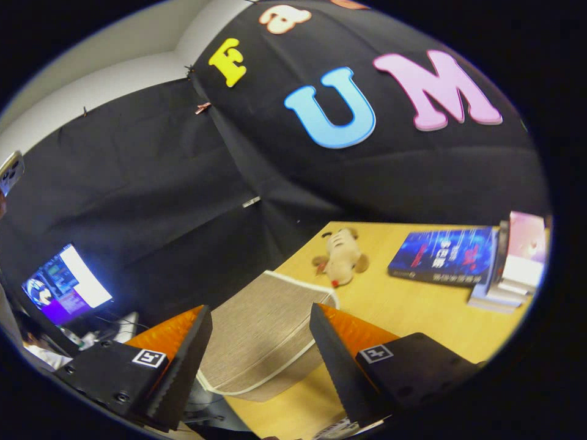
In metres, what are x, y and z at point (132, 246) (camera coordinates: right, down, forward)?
(-0.822, 0.152, 0.782)

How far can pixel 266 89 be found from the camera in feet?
2.53

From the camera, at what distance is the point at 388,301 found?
409 millimetres

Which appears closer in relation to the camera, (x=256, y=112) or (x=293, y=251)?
(x=256, y=112)

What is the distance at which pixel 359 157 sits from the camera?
73.4cm

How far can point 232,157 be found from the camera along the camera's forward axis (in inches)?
46.95

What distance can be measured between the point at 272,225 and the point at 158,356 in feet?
4.03

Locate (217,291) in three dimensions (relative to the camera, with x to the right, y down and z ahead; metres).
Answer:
(-0.428, 0.478, 1.028)

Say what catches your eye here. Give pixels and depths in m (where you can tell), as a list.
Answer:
- small plush dog (342, 256): 0.577 m
- lit monitor (67, 284)
- blue book (443, 255)
- beige fabric storage box (263, 333)
- wooden table (416, 305): 0.354 m

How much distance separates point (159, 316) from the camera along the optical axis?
80.0cm

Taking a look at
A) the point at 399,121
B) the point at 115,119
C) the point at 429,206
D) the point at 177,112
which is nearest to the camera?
the point at 399,121

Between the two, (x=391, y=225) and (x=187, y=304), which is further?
(x=187, y=304)

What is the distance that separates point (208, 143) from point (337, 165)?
82.2cm

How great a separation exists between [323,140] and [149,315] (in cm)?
134.0

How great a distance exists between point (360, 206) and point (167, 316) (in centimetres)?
120.6

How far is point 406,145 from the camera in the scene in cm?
56.6

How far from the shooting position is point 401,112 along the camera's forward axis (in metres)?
0.50

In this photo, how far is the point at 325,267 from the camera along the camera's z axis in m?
0.58
